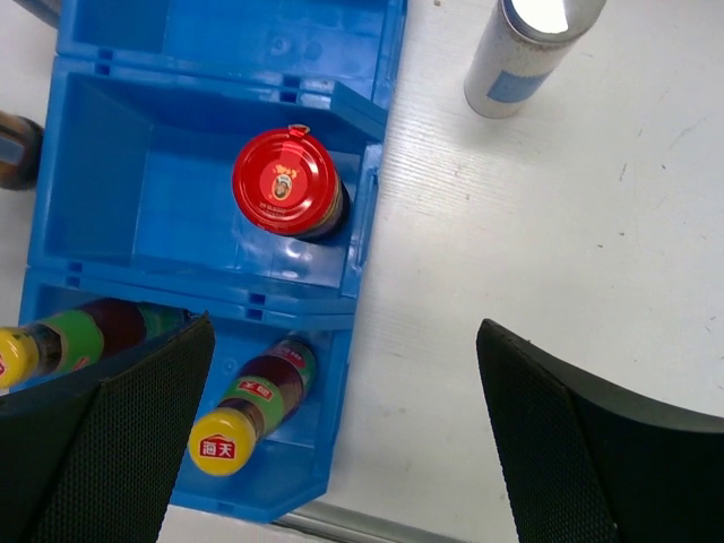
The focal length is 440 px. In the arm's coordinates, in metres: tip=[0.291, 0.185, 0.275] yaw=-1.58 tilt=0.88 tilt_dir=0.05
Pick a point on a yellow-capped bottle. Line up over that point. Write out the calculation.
Yellow-capped bottle: pixel (269, 387)
Going straight down, the gripper lands at: (375, 294)
Error right in the image ≈ -0.063 m
Error up in the image ≈ -0.055 m
Image right, in the arm's axes = (cos(yaw), sin(yaw)) = (cos(-1.58), sin(-1.58)) = (-0.009, -1.000)
Image up, in the arm's axes = (-sin(yaw), cos(yaw)) = (1.000, -0.009)
Move = error right × image right + error up × image up = -0.063 × (-0.009, -1.000) + (-0.055) × (1.000, -0.009) = (-0.054, 0.063) m
Goal = tip + move = (0.291, 0.185) + (-0.054, 0.063) = (0.237, 0.248) m
Length of the move = √((-0.054)² + 0.063²) = 0.083 m
Lined up before the move (within 0.02 m)? 0.083 ≥ 0.02, so no
